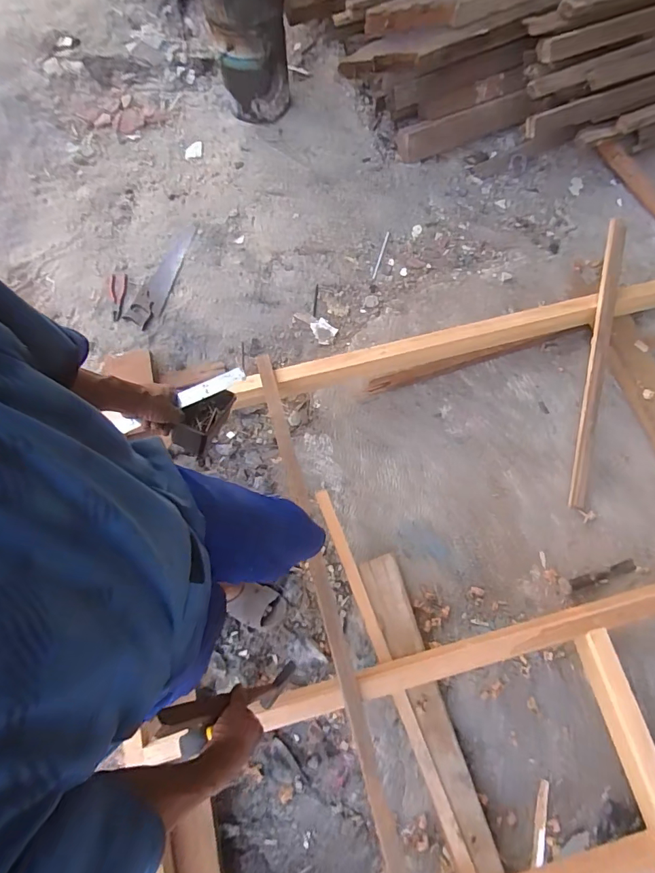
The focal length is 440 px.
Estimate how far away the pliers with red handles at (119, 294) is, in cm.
151.1
